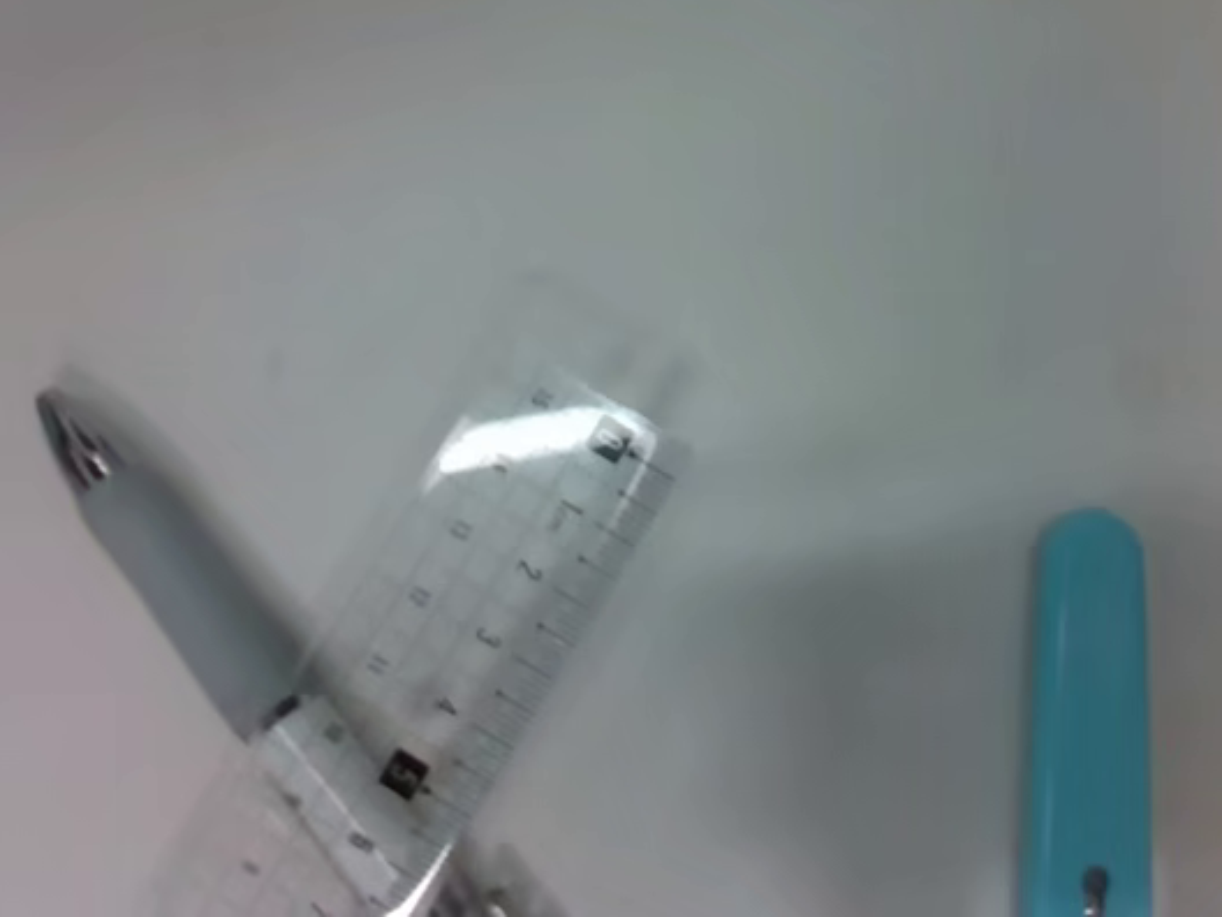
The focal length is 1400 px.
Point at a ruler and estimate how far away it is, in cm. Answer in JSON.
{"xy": [487, 582], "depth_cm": 19.1}
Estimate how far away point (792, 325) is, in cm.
20.4
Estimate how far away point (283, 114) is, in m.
0.205
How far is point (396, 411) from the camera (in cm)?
19.7
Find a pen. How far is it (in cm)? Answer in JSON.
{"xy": [239, 651], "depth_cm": 18.2}
